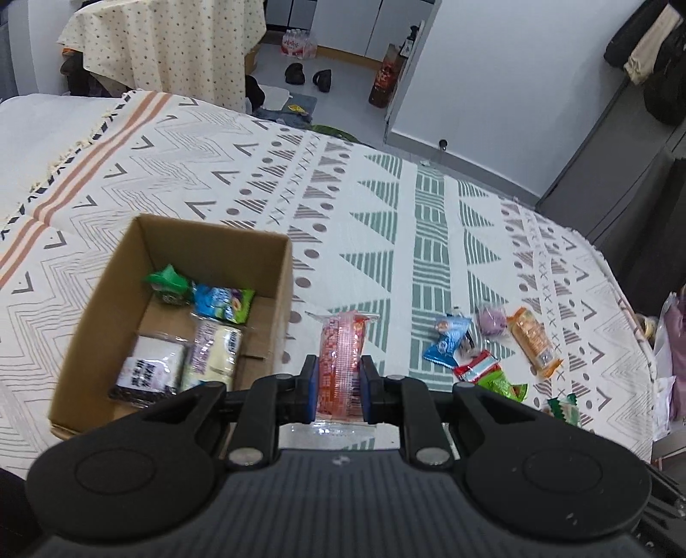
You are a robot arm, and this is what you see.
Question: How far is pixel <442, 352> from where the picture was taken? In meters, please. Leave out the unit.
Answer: 0.336

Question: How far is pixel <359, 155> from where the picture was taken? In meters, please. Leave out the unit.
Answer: 0.544

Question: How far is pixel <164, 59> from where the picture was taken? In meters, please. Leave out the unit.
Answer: 0.547

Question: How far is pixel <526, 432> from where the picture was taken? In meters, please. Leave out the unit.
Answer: 0.063

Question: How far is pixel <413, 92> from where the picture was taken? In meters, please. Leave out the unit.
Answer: 1.233

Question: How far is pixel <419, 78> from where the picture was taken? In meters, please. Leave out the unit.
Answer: 1.166

